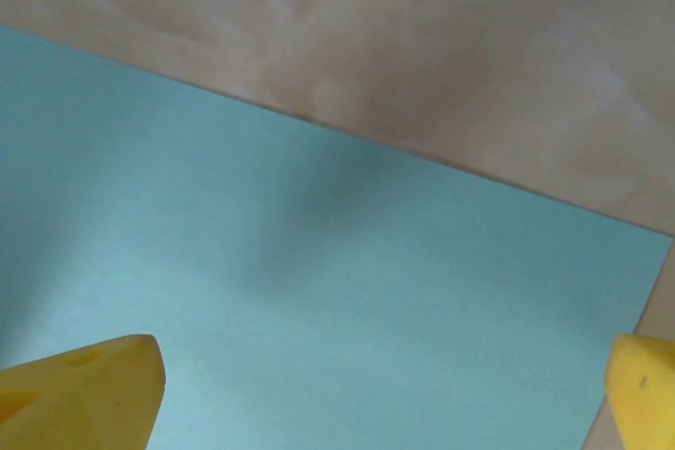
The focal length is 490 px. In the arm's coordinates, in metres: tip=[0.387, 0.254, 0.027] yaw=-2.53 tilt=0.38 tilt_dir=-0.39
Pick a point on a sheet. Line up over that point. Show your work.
Sheet: at (335, 296)
Going straight down, the gripper lands at: (399, 325)
Gap right in the image ≈ -0.015 m
Gap up in the image ≈ 0.006 m
Image right, in the arm's axes = (cos(yaw), sin(yaw)) = (cos(-2.53), sin(-2.53)) = (-0.819, -0.574)
Image up, in the arm's axes = (-sin(yaw), cos(yaw)) = (0.574, -0.819)
Move = gap right · image right + gap up · image up = -0.015 · (-0.819, -0.574) + 0.006 · (0.574, -0.819) = (0.016, 0.004) m
New position = tip + move = (0.387, 0.254) + (0.016, 0.004) = (0.403, 0.258) m
Distance to move = √(0.016² + 0.004²) = 0.016 m
Already lined up (within 0.02 m)? 0.016 < 0.02, so yes
